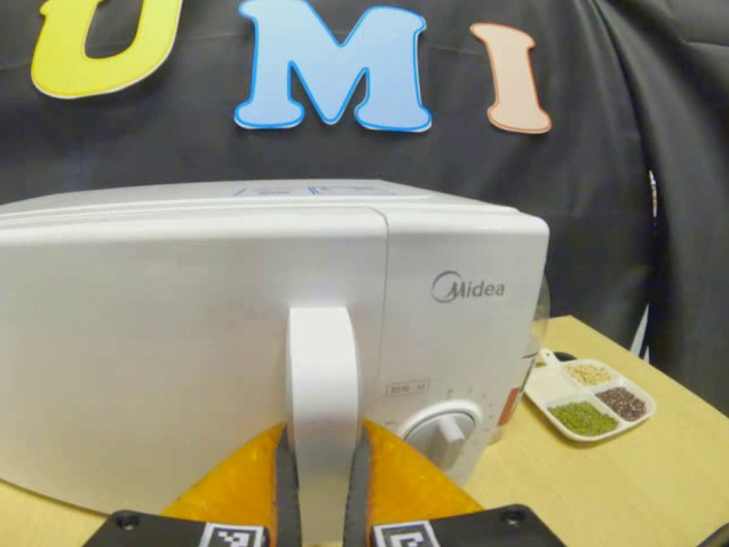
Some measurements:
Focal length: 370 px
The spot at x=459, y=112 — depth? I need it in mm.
646 millimetres.
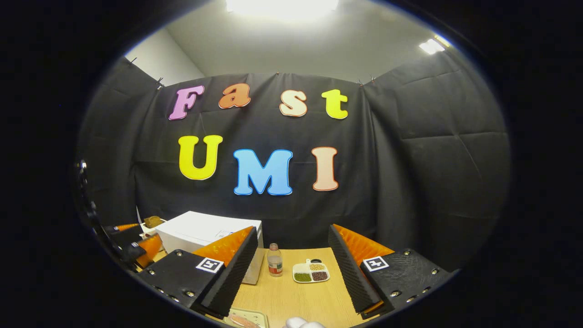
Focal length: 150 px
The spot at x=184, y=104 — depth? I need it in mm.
784 millimetres.
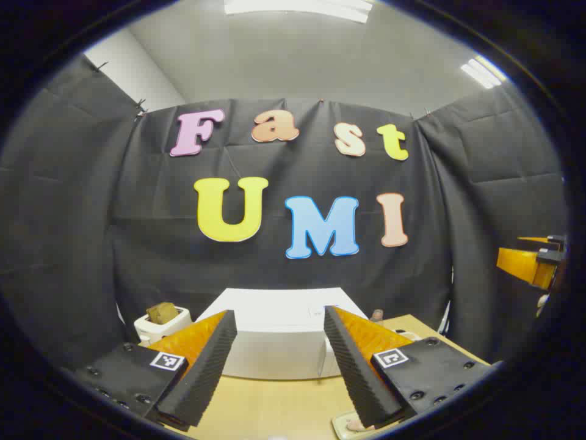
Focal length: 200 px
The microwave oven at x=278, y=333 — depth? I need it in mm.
388 millimetres.
